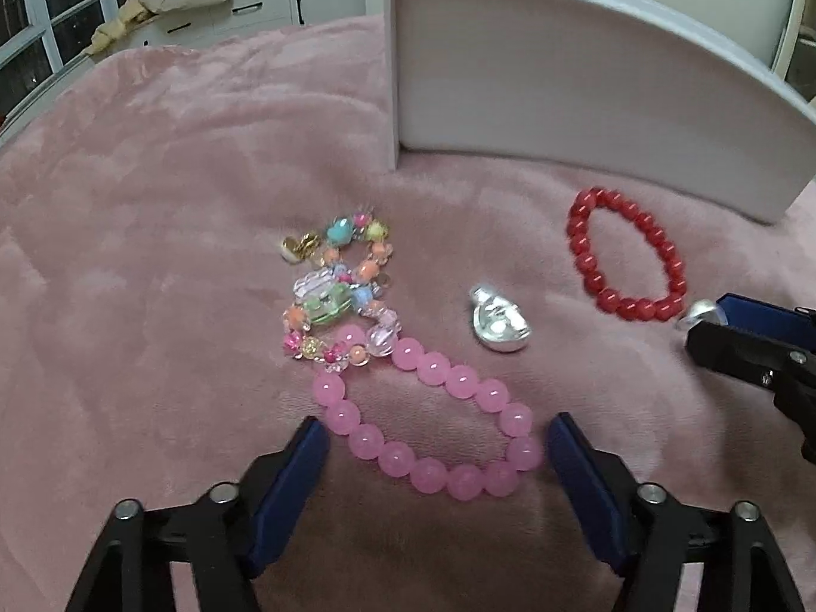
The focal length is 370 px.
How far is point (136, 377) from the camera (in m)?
0.116
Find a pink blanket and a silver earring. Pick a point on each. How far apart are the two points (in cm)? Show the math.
Pink blanket: at (123, 283), depth ≈ 13.7 cm
Silver earring: at (500, 325), depth ≈ 13.2 cm
Offset in the image plane ≈ 18.5 cm
Depth offset = 13.7 − 13.2 = 0.5 cm
Total distance = √(offset in the image plane² + depth offset²) = √(18.5² + 0.5²) = 18.5 cm
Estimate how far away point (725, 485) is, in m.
0.100
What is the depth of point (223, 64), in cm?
26.2
